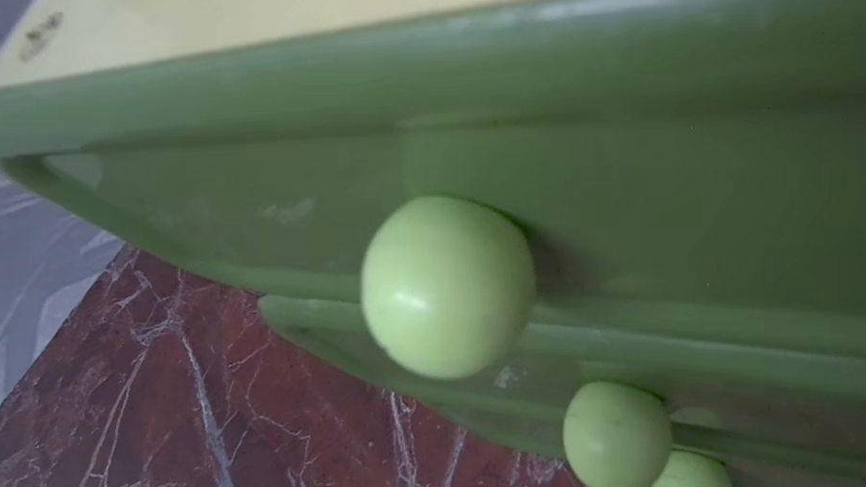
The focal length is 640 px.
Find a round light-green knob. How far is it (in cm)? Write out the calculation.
Pixel: (446, 273)
Edge pixels: (416, 373), (475, 204)
Size in pixels = sqrt((475 - 416)^2 + (373 - 204)^2) = 179 px
Actual size ≈ 2.2 cm
Distance = focal length * actual size / size in pixels = 640 * 2.2 / 179 = 7.9 cm
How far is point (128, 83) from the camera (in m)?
0.086
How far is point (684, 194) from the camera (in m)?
0.069
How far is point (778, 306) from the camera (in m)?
0.085
